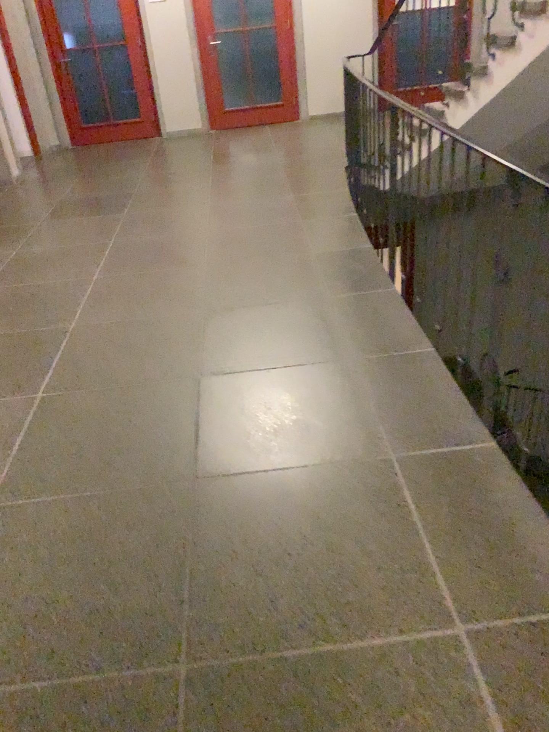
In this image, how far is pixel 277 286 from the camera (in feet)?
11.3

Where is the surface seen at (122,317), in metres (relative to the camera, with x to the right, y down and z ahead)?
(-0.80, -0.22, 3.25)

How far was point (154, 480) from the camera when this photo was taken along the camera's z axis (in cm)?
209

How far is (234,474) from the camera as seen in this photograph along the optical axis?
6.80 ft

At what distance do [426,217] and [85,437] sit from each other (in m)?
1.72

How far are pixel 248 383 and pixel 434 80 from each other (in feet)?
9.11

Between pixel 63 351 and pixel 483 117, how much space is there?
278 centimetres

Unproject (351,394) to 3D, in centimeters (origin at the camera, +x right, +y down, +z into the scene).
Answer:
(31, 15, 243)

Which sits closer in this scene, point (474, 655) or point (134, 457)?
point (474, 655)

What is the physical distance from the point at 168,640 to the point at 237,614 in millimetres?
184

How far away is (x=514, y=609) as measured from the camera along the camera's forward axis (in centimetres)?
153

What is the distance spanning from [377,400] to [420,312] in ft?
2.28

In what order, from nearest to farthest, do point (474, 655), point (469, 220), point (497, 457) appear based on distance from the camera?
point (474, 655) < point (497, 457) < point (469, 220)

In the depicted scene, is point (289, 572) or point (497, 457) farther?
point (497, 457)

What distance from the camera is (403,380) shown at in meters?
2.47

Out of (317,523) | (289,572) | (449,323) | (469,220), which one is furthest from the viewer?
(449,323)

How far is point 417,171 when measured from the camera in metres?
2.70

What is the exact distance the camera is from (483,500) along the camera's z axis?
187 cm

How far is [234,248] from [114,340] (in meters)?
1.31

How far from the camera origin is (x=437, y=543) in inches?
68.5

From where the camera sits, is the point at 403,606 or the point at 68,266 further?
the point at 68,266

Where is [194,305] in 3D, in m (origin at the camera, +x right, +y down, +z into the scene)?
(-0.43, -0.28, 3.30)

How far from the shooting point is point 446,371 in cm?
249
